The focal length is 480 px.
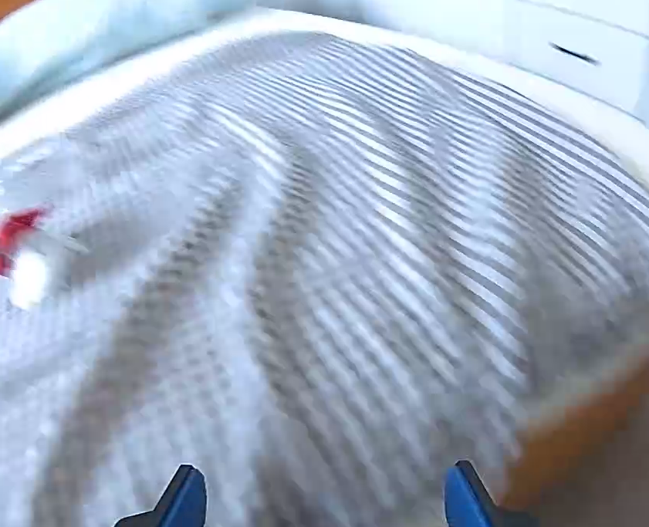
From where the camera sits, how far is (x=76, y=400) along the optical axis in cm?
24.1

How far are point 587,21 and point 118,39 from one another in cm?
119.6

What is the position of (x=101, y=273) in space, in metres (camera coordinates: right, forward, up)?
(-0.181, 0.358, -0.003)

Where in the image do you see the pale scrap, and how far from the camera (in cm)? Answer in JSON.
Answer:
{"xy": [34, 280], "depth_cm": 34.2}

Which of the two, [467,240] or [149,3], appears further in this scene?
[149,3]

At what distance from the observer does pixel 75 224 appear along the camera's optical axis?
1.440 ft

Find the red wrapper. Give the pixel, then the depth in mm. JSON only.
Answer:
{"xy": [11, 240], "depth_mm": 348}

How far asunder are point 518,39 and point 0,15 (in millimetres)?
1808

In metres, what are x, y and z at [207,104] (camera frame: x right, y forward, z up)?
(-0.169, 0.659, 0.238)

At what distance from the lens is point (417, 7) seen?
4.741 feet

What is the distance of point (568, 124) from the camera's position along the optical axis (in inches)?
16.52

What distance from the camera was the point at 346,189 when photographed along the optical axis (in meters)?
0.41

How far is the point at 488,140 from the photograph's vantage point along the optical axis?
437 mm

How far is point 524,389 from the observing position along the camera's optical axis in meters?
0.24

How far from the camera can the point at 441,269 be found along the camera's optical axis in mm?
301

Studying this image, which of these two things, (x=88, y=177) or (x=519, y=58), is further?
(x=519, y=58)

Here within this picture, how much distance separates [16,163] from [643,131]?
763mm

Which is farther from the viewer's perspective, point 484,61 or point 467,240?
point 484,61

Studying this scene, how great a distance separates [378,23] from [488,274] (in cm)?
169.4
